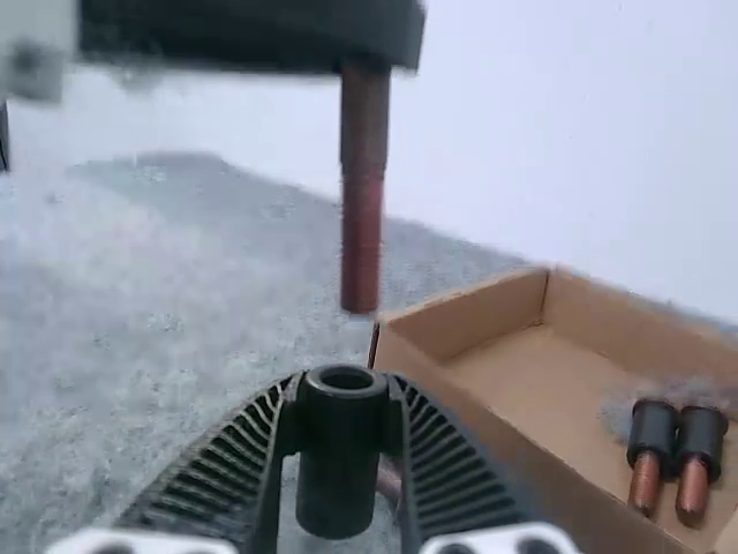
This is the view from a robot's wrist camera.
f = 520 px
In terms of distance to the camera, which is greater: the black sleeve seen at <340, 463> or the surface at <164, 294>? the surface at <164, 294>
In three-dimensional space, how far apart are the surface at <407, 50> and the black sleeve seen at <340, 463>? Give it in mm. 86 millimetres
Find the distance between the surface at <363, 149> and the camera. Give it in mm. 96 millimetres
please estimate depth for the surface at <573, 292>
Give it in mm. 326 millimetres
